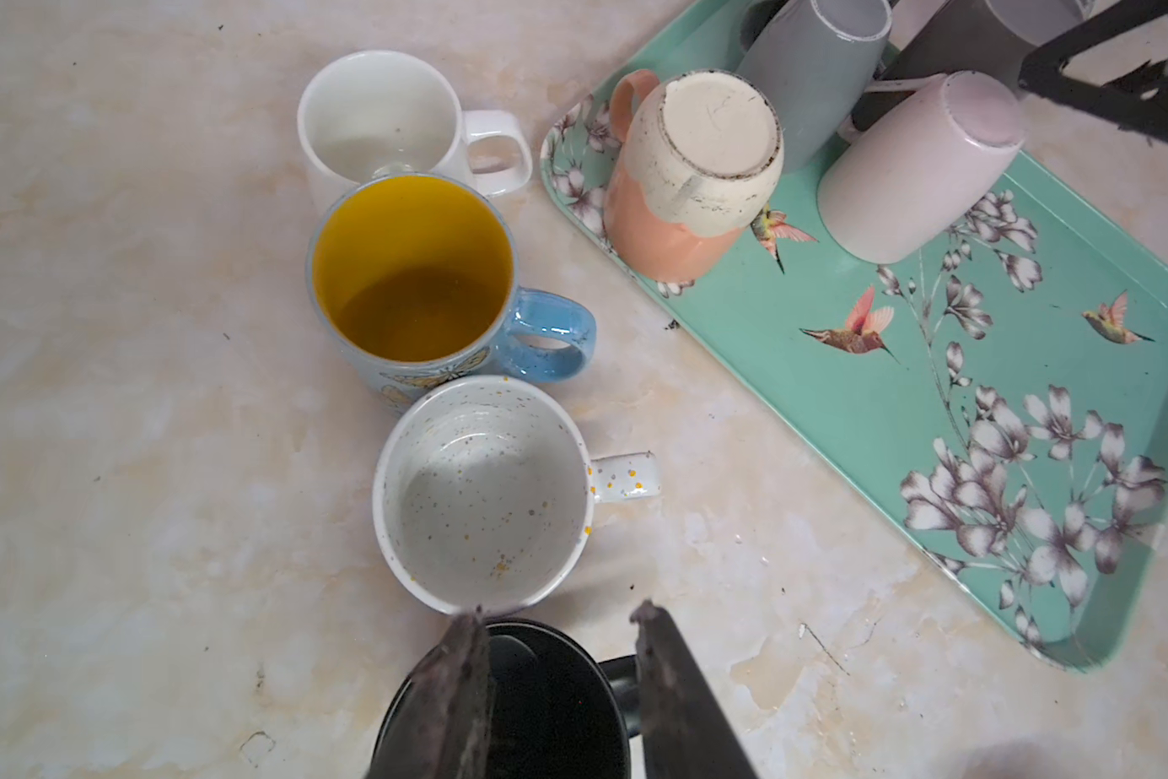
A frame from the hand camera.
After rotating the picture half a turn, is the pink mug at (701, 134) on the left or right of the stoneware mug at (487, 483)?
left
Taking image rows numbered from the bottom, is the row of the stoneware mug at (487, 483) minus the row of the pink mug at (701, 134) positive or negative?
negative
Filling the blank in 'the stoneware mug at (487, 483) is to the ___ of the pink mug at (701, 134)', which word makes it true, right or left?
left
